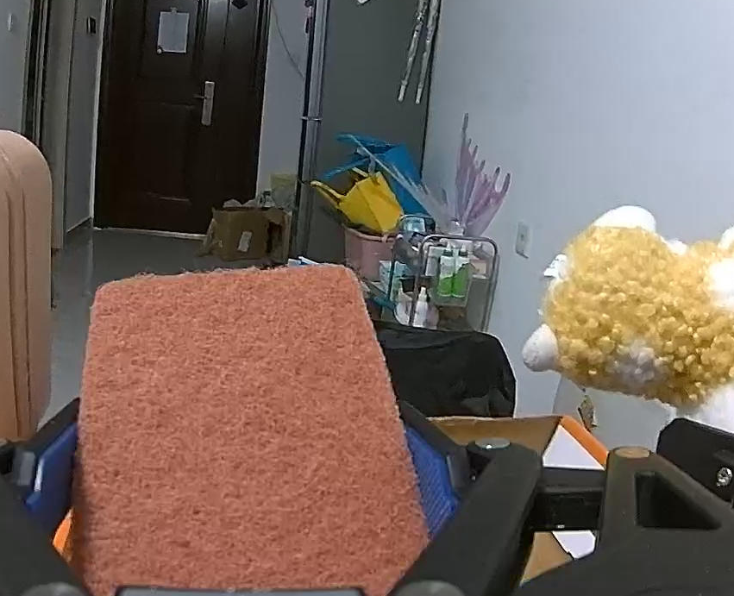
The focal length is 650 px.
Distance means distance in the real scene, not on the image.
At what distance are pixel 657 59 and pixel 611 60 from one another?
0.189 m

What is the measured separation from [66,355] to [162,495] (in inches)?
97.57

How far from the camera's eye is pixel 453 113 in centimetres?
244.5

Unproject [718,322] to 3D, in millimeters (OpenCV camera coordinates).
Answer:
(109, 9, 178)

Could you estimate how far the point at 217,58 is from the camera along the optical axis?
4186 millimetres

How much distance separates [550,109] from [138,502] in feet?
5.525

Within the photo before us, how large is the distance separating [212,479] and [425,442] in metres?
0.041

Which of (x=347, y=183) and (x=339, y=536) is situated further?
(x=347, y=183)

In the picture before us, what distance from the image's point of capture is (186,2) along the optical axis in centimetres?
402.7

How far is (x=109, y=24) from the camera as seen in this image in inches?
156.25

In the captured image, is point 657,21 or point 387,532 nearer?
point 387,532

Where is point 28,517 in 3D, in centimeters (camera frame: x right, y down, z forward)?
(-4.3, 3.0, 7.3)

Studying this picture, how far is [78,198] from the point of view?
13.102 feet

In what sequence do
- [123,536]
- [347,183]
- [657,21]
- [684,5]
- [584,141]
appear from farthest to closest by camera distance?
[347,183] → [584,141] → [657,21] → [684,5] → [123,536]

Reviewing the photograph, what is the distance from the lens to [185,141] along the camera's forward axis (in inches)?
169.98

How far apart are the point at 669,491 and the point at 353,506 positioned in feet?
0.188

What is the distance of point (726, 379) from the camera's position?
17.7 cm

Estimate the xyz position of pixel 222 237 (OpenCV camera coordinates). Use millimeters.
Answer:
(-902, -377, 3955)

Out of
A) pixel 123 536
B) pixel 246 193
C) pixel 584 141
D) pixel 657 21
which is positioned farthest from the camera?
pixel 246 193

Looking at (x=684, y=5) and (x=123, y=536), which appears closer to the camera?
(x=123, y=536)

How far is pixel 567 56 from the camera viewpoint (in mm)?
1503

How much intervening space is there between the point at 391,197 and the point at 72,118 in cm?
225.9

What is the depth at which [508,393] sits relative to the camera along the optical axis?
3.668 ft
